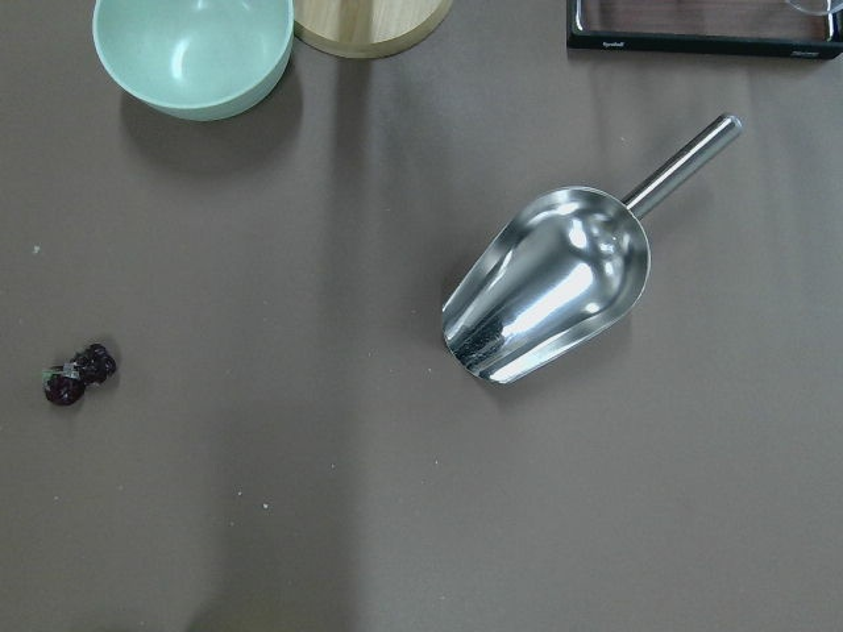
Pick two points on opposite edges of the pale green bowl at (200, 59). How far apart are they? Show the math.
Physical size ≈ 12.1 cm
Edges: (102, 60), (287, 60)
Size in pixels = 287 - 102 = 185 px
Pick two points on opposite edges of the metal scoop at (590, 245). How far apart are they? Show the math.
Physical size ≈ 23.7 cm
Edges: (467, 368), (719, 117)
Size in pixels = √((719 - 467)² + (368 - 117)²) = 356 px
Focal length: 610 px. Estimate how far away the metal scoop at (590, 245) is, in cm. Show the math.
Distance = focal length · physical size / size in pixels = 610 · 23.7 / 356 = 40.6 cm
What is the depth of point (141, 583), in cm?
40.0
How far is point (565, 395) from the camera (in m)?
0.424
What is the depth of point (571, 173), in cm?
45.2
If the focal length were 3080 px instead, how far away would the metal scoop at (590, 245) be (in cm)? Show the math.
Distance = focal length · physical size / size in pixels = 3080 · 23.7 / 356 = 205.0 cm
